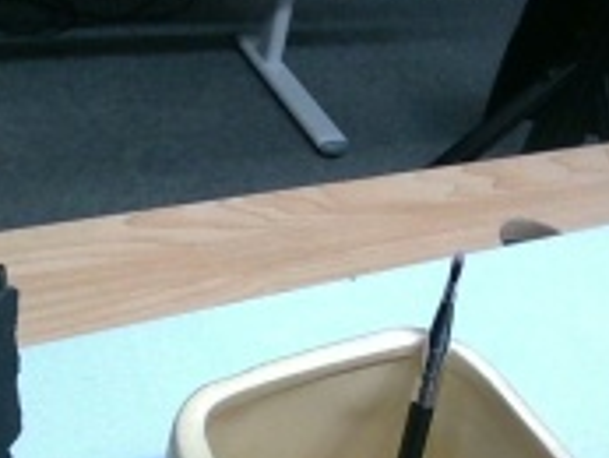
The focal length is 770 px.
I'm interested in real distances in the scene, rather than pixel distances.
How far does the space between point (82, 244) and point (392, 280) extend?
0.157 metres

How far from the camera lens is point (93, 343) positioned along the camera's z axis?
30.9cm

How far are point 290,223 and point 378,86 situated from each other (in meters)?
1.557

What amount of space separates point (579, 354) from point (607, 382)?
1.8 centimetres

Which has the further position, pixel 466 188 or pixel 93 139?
pixel 93 139

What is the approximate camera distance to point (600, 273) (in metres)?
0.423

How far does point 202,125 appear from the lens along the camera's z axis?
65.05 inches

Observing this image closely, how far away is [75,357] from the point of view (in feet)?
0.990

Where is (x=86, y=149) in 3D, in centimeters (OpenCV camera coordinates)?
(-43.0, -15.5, 149.4)

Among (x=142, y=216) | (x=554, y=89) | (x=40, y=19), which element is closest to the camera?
(x=142, y=216)

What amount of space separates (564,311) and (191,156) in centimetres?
123.0

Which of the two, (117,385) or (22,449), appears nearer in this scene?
(22,449)

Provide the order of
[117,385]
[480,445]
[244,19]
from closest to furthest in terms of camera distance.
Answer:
1. [480,445]
2. [117,385]
3. [244,19]

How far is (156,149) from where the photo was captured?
5.059ft

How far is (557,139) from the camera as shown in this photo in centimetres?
153.2

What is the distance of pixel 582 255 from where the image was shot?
433 mm

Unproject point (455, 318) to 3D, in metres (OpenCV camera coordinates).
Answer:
(0.072, 0.043, 0.369)

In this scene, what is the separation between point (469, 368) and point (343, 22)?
2.106 metres

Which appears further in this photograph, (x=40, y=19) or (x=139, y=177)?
(x=40, y=19)

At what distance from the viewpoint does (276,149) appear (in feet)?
5.352

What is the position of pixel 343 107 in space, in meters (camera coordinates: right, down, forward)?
(0.087, -0.280, 1.821)

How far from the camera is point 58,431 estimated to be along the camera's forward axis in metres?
0.272

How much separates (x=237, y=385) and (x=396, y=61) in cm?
197.6
